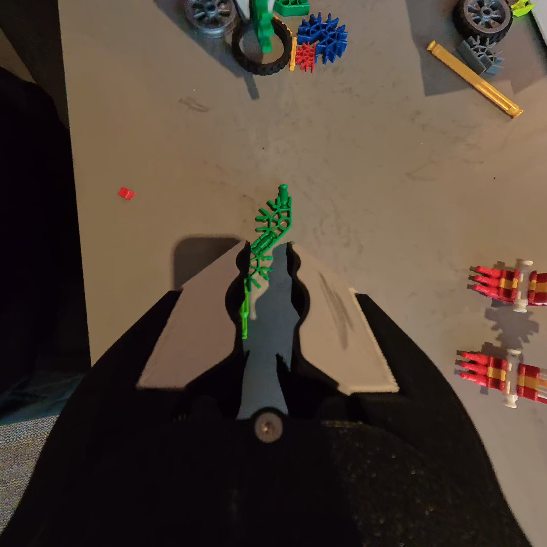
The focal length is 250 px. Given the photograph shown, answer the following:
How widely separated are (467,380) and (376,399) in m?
0.148

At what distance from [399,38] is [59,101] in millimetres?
314

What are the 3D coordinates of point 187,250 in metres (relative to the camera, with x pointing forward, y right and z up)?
(0.162, -0.057, 0.016)

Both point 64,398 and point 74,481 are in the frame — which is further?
point 64,398

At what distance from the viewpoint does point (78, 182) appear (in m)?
0.161

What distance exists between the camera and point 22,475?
763mm

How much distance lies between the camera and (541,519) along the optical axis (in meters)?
0.156

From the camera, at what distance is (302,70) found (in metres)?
0.184

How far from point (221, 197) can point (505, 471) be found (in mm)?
253

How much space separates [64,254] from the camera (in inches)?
8.50

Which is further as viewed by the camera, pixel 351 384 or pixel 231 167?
pixel 231 167

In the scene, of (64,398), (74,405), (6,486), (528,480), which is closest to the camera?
(74,405)

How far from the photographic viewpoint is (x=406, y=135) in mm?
183

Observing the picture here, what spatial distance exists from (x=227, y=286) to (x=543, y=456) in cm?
22.9

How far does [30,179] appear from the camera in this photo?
0.196 meters

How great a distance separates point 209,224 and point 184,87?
0.105 meters

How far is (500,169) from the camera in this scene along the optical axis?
184 mm

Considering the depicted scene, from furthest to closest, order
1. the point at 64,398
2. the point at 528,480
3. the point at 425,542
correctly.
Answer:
the point at 64,398, the point at 528,480, the point at 425,542

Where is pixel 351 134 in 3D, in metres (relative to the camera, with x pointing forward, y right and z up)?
(0.180, 0.057, 0.102)

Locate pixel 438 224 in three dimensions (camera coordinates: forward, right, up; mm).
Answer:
(176, 117, 35)

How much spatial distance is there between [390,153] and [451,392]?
0.171 m

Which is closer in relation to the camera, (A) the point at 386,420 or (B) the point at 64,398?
(A) the point at 386,420

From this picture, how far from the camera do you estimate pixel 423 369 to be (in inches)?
2.71
